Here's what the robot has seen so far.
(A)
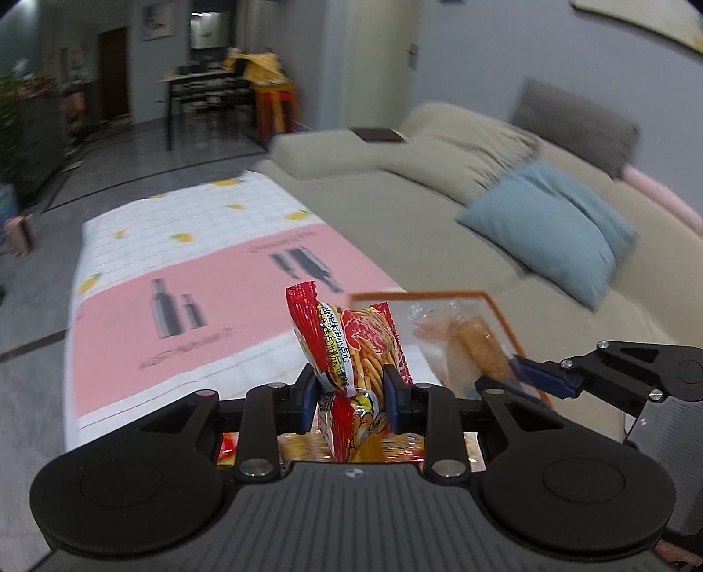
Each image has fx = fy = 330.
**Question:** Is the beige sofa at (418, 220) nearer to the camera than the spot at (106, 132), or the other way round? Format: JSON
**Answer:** {"estimate": "beige sofa at (418, 220)"}

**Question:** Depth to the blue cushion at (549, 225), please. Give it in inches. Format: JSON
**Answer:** {"estimate_in": 26.7}

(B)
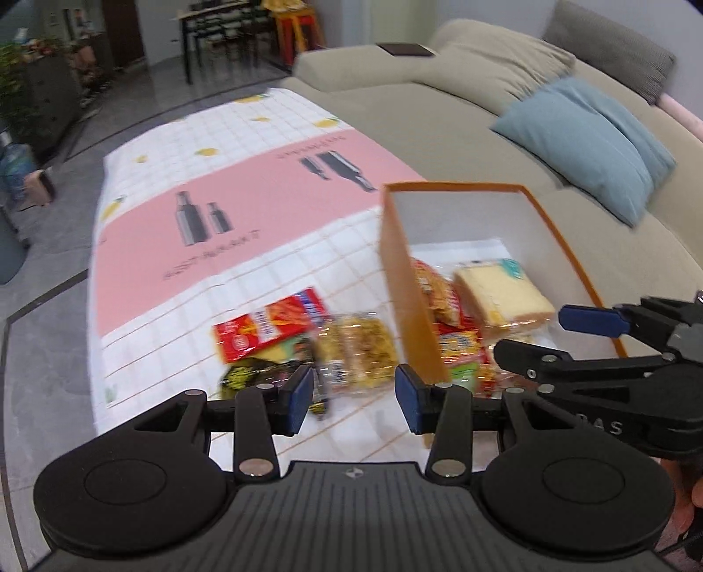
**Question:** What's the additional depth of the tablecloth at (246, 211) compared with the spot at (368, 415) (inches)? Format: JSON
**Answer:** {"estimate_in": 7.6}

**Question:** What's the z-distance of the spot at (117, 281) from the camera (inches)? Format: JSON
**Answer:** {"estimate_in": 17.2}

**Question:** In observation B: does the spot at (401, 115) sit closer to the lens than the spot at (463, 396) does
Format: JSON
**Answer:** {"estimate": false}

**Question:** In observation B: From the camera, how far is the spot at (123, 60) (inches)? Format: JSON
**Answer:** {"estimate_in": 127.5}

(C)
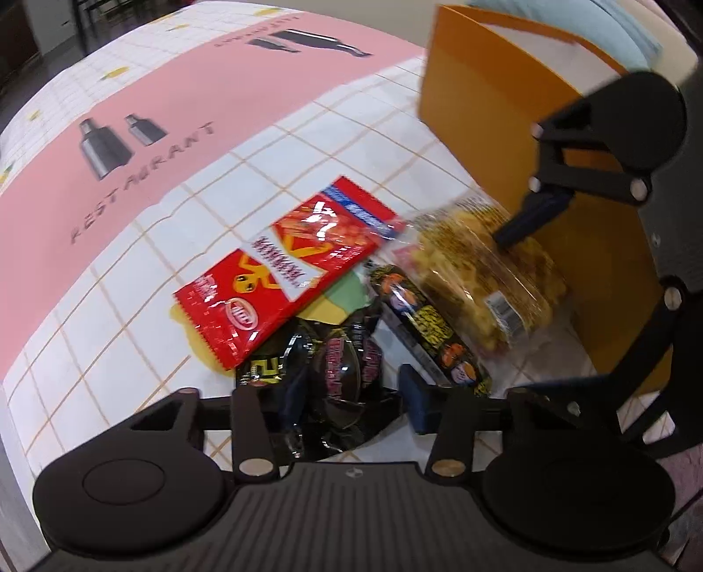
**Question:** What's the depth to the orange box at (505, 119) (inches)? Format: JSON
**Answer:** {"estimate_in": 6.9}

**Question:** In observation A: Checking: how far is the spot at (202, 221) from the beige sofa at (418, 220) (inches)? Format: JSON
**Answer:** {"estimate_in": 22.0}

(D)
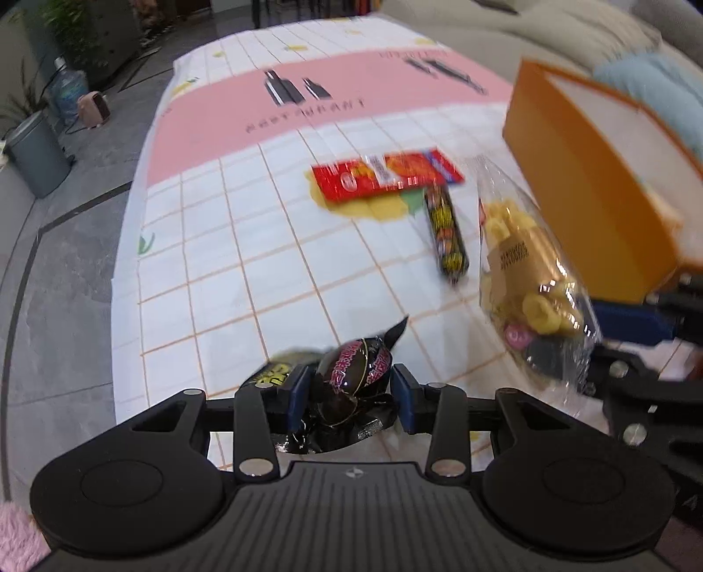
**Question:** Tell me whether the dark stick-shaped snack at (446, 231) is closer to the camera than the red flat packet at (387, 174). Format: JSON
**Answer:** {"estimate": true}

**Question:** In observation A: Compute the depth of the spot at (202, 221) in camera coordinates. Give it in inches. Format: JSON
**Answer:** {"estimate_in": 29.9}

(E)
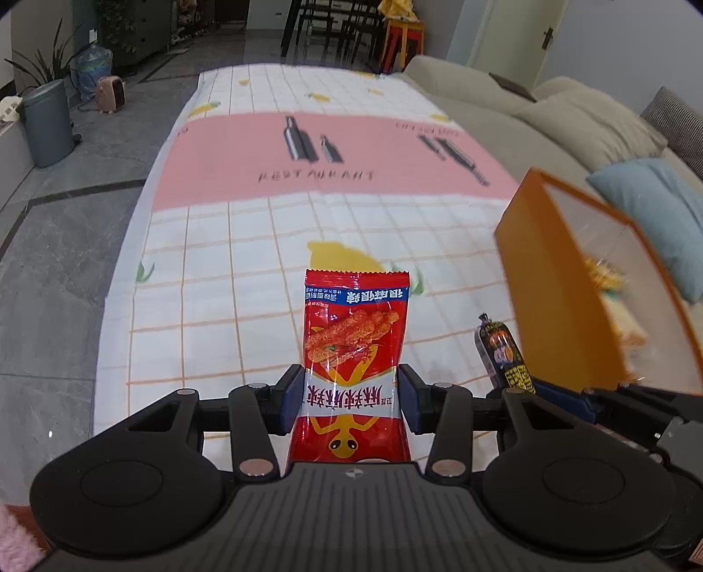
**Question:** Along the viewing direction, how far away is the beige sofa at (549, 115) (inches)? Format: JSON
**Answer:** {"estimate_in": 32.9}

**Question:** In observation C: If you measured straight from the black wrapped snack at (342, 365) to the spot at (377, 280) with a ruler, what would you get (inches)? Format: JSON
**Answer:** {"estimate_in": 2.1}

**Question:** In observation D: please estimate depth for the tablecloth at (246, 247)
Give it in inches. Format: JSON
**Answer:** {"estimate_in": 10.3}

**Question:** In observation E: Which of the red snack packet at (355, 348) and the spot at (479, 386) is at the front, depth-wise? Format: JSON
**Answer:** {"estimate": "red snack packet at (355, 348)"}

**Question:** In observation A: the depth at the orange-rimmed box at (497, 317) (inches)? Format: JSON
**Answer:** {"estimate_in": 17.5}

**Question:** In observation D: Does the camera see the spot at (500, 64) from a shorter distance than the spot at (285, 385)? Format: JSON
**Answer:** {"estimate": false}

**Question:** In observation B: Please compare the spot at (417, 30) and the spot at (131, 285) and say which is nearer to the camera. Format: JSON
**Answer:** {"estimate": "spot at (131, 285)"}

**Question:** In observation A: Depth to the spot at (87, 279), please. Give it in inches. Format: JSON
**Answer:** {"estimate_in": 21.8}

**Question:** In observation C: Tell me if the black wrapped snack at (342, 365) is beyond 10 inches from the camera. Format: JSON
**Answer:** {"estimate": false}

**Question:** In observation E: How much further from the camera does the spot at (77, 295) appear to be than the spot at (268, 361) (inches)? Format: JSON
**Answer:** {"estimate_in": 15.5}

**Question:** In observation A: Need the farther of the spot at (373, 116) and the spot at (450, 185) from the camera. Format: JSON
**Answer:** {"estimate": "spot at (373, 116)"}

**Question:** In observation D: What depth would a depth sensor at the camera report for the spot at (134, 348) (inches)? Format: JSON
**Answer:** {"estimate_in": 8.5}

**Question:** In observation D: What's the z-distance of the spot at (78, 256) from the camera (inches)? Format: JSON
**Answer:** {"estimate_in": 31.0}

